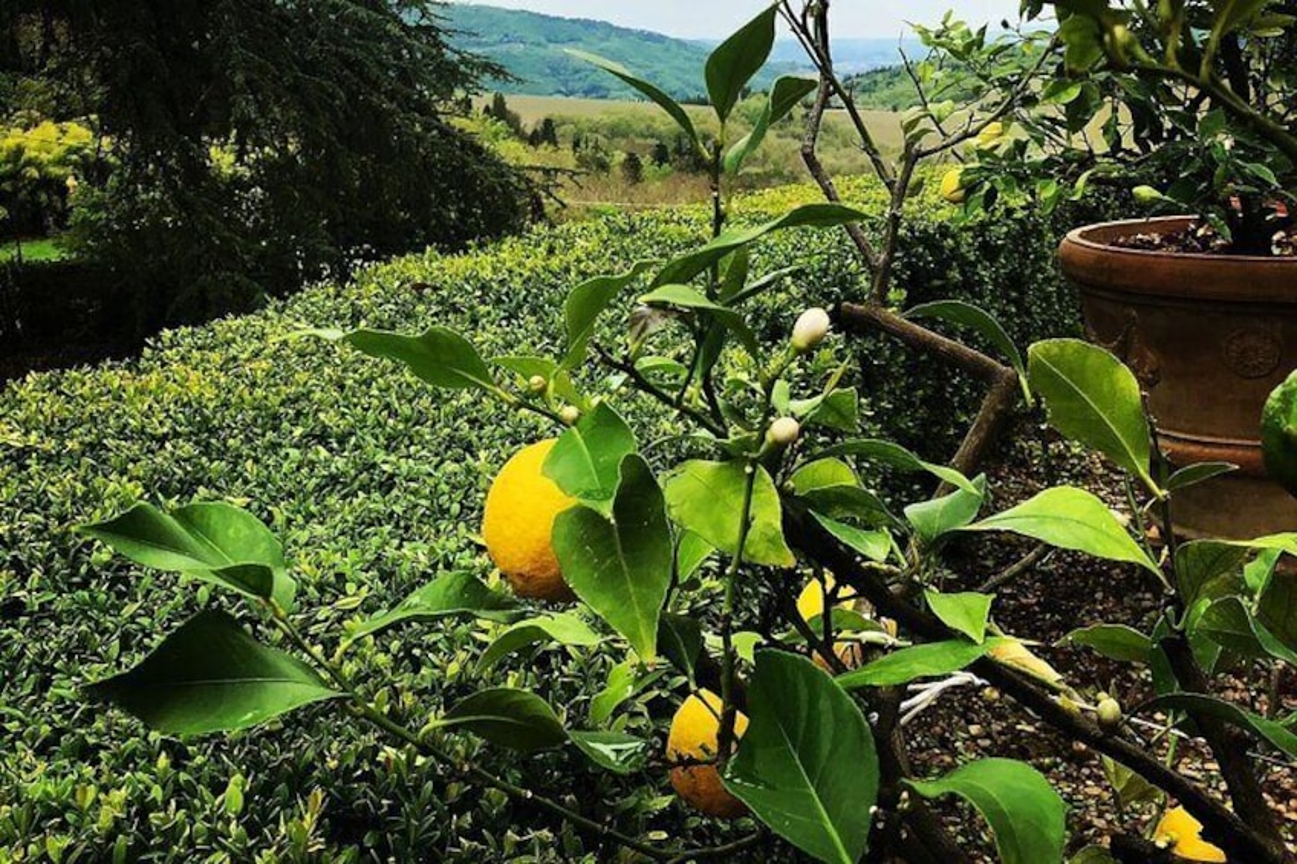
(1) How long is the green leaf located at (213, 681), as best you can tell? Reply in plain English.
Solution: That's around 0.111 meters.
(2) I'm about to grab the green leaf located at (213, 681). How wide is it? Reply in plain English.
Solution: Looks like 0.053 meters.
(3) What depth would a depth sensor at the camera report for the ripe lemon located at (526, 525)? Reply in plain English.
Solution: Its depth is about 0.866 meters.
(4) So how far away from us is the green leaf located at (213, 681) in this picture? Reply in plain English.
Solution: 0.763 meters, roughly.
